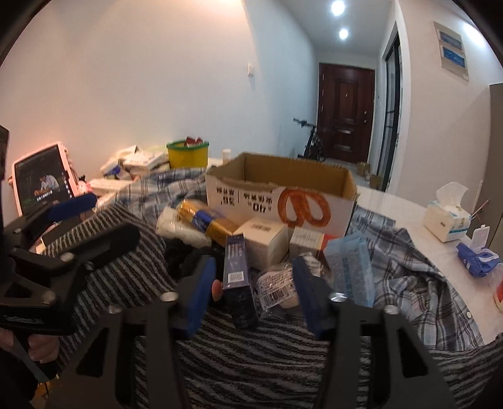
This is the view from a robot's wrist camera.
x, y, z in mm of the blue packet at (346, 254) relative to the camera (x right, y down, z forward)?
(86, 40, 155)
